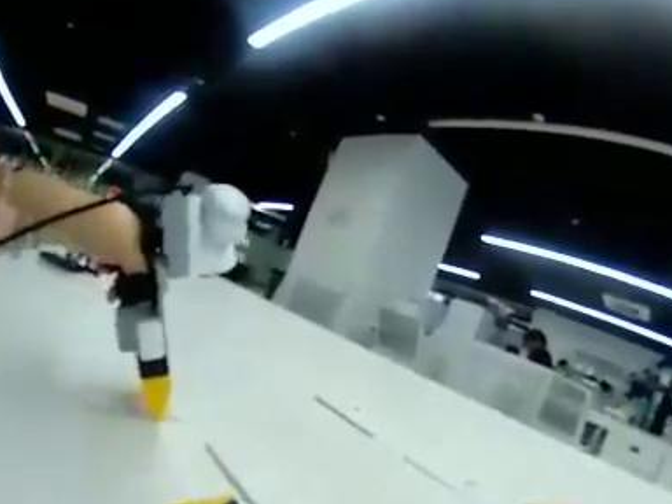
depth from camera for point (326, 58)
2.71 m
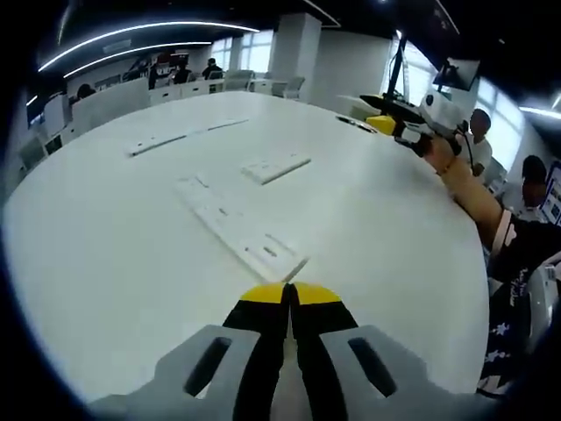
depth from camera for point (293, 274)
0.13 m
